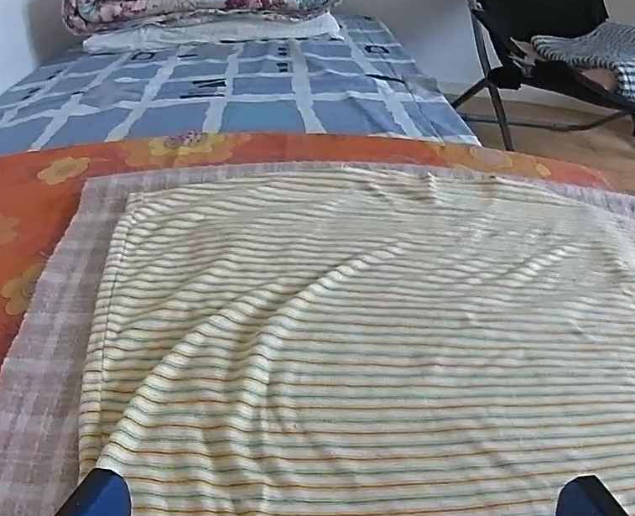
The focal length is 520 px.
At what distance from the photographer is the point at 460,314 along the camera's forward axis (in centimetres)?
37.9

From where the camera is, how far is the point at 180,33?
4.035ft

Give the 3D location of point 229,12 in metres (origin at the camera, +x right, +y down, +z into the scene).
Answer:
(-0.231, -0.649, 1.237)

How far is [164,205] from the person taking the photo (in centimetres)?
47.7

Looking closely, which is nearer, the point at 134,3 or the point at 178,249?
the point at 178,249

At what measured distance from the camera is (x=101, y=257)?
42.2 centimetres

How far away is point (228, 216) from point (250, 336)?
153 mm

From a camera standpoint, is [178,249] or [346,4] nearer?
[178,249]

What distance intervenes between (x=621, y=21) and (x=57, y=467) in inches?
84.41

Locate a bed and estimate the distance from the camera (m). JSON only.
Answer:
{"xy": [253, 86], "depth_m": 0.917}

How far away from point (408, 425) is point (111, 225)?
329 millimetres

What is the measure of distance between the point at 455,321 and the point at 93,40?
124.5 centimetres

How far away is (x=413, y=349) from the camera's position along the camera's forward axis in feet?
1.14

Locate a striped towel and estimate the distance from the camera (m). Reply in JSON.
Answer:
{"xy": [379, 388], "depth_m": 0.319}

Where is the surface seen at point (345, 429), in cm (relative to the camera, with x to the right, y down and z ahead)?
(1.6, 10.0, 29.3)

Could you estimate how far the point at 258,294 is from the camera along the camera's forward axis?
1.254 ft

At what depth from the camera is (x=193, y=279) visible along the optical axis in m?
0.39

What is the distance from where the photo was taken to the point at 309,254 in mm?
427

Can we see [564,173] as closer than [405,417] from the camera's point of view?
No
